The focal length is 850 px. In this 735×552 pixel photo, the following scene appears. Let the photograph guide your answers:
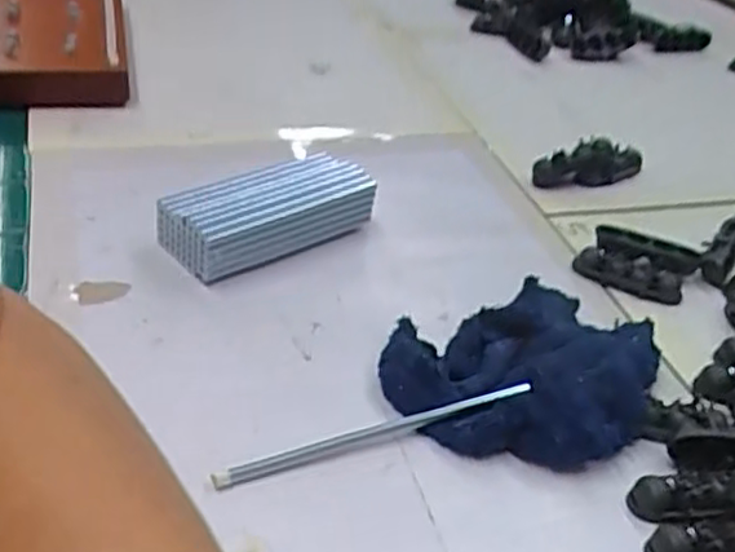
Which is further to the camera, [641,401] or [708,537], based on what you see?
[641,401]

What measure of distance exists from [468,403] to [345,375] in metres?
0.063

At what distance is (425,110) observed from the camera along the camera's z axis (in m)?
0.764

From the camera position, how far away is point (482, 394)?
1.307 feet

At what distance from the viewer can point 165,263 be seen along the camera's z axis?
18.66 inches

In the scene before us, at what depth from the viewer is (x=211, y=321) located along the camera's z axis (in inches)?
17.41

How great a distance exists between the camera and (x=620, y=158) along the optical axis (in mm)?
616

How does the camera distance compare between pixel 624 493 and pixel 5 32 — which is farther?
pixel 5 32

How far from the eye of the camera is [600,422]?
381mm

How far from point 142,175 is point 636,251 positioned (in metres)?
0.315

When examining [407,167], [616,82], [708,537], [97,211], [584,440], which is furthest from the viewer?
[616,82]

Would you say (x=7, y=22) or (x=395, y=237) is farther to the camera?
(x=7, y=22)

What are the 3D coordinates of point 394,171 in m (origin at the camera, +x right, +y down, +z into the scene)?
(0.020, -0.076, 0.619)

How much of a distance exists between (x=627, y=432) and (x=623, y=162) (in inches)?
11.23

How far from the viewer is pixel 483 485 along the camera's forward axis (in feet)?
1.210

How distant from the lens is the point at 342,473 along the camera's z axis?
0.365 metres

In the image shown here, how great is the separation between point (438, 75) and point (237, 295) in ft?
1.233

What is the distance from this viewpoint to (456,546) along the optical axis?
1.116 ft

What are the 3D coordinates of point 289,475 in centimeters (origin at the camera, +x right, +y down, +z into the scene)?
(-3.3, 8.5, 36.1)

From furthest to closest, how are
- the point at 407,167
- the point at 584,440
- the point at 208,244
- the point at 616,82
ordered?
the point at 616,82 > the point at 407,167 > the point at 208,244 > the point at 584,440

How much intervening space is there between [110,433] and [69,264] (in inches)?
10.53

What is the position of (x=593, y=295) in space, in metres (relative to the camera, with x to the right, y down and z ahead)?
(0.135, 0.012, 0.508)

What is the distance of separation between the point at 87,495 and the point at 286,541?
0.145 meters
